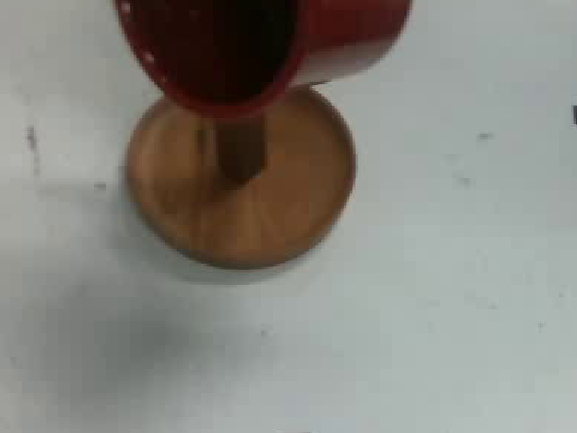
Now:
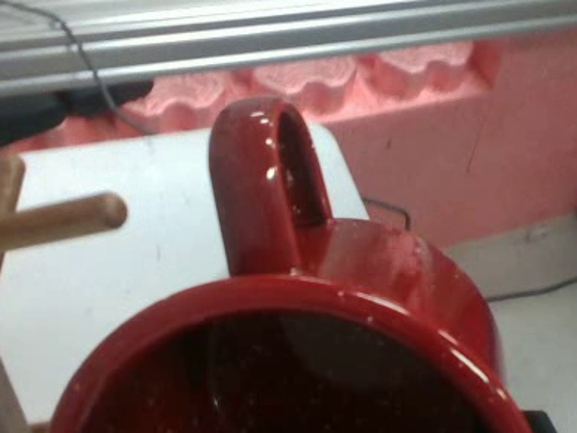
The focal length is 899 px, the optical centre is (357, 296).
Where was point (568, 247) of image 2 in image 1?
out of view
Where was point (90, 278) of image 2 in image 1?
out of view
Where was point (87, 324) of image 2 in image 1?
hidden
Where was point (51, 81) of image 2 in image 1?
out of view
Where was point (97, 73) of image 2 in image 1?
out of view
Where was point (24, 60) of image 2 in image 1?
out of view
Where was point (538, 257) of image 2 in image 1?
out of view
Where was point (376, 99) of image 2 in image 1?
out of view
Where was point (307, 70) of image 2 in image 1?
out of view
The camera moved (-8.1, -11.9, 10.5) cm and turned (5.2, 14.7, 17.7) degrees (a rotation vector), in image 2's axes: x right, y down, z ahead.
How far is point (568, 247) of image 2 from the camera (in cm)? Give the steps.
Same point in image 1: out of view, so can't triangulate
Estimated depth: about 144.7 cm
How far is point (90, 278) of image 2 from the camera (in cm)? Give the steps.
Same point in image 1: out of view, so can't triangulate
Estimated depth: about 58.1 cm
